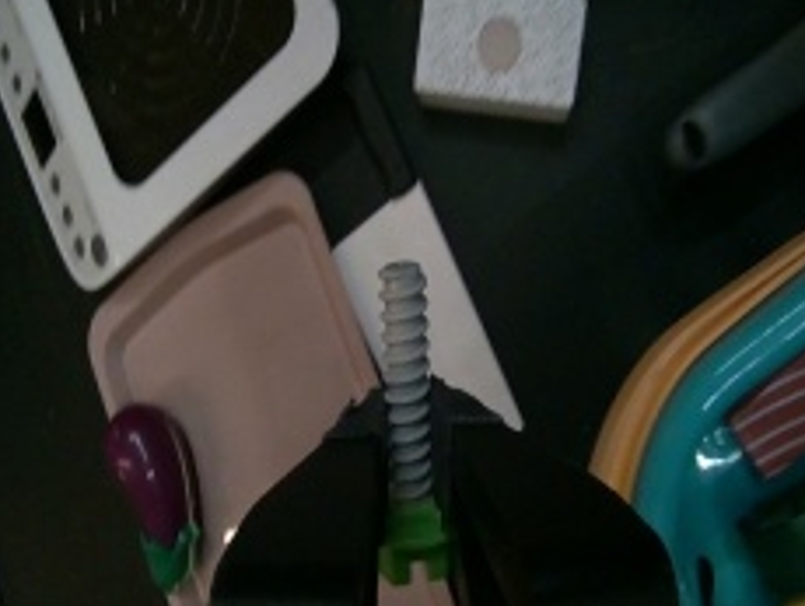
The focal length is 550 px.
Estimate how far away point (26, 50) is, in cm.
28.9
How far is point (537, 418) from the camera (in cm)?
26.2
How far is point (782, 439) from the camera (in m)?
0.230
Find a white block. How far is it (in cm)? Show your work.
Location: (481, 50)
Edges: (422, 40), (579, 58)
Apparent span = sqrt((579 - 422)**2 + (58 - 40)**2) = 158 px
Physical span ~ 6.9 cm
Depth = focal length * physical span / apparent span = 550 * 6.9 / 158 = 24.0 cm
